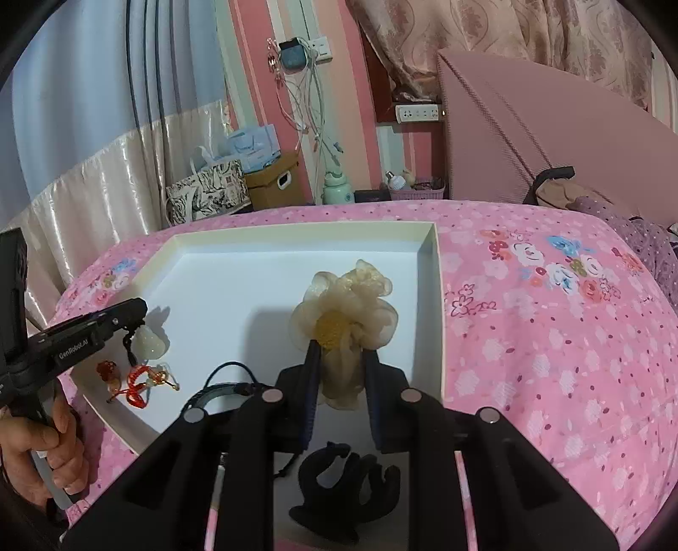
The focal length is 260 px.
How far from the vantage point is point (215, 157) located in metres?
0.813

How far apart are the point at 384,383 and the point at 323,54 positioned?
94.7 cm

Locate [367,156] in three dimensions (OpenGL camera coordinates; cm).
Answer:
(9.9, 44.1, -87.0)

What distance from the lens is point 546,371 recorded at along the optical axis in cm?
12.1

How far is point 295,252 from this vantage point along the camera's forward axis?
27.2 centimetres

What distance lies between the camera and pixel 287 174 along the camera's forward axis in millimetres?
853

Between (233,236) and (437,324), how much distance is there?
0.239 metres

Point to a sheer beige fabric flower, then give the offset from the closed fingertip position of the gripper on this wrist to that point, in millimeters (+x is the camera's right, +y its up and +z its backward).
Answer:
(345, 305), offset (2, 23, 2)

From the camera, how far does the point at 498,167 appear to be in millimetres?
655

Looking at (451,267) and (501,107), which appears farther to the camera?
(501,107)

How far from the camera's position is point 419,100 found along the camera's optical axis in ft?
2.278

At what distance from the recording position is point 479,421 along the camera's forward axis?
0.201 ft

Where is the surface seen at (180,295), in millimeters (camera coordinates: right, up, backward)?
(-180, -19, -257)

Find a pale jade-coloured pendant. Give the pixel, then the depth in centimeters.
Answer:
[148,343], 18.4 centimeters

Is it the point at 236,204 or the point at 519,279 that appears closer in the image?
the point at 519,279

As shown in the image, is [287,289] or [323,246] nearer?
[287,289]

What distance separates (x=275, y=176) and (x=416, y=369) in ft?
2.584

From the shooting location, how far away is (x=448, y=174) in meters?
0.731

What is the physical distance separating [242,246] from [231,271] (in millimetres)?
35
